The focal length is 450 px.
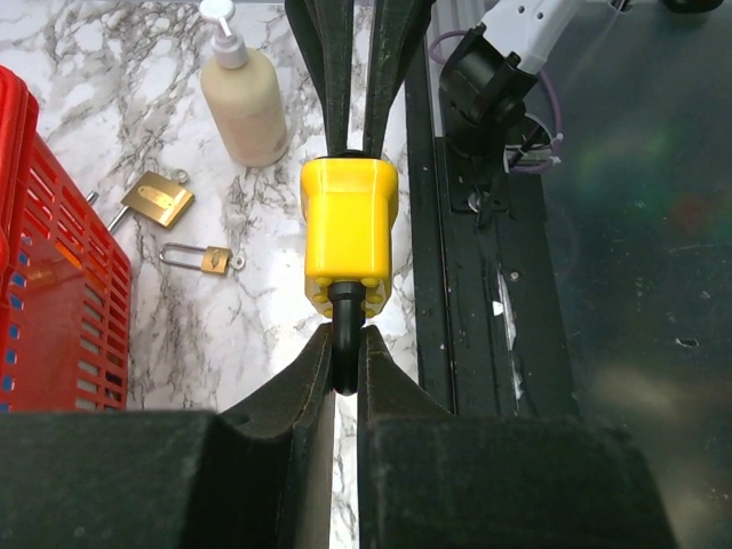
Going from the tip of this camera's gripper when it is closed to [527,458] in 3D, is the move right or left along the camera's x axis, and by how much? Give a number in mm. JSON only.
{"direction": "right", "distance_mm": 18}

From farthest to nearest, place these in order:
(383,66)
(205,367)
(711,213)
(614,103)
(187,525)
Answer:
(614,103), (711,213), (205,367), (383,66), (187,525)

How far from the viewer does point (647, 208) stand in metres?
0.541

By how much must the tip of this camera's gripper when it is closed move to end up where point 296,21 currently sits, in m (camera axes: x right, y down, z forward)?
(-0.021, -0.118, 0.021)

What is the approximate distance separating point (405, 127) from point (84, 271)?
399 millimetres

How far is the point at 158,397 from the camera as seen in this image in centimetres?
44.5

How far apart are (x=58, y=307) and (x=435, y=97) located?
49.3cm

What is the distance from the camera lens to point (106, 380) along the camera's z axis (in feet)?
1.293

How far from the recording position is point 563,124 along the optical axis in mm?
584

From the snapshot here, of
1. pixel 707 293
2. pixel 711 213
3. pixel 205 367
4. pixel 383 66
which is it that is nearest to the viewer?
pixel 383 66

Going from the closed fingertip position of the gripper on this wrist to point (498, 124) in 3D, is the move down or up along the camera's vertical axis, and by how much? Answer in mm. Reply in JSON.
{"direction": "up", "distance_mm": 179}

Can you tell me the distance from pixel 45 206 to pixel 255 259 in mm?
213

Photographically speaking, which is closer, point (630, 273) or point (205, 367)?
point (205, 367)

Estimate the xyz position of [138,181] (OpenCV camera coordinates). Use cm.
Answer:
(-26.7, -11.5, 51.6)

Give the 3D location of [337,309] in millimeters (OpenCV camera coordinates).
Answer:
(-8, 8, 121)

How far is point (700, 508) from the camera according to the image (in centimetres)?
42.5

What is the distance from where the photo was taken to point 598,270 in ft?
1.674

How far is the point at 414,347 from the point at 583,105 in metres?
0.408

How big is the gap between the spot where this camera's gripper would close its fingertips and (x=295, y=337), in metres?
0.333

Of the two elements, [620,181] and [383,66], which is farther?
[620,181]

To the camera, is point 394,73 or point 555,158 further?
point 555,158

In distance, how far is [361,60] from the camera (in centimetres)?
61.4

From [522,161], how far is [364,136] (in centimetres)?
46.5

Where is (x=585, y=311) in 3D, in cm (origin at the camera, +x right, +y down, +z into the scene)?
(23.8, 3.5, 49.2)

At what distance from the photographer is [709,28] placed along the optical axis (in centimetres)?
65.5

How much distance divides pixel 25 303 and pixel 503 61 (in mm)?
433

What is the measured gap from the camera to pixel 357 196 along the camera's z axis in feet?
0.401
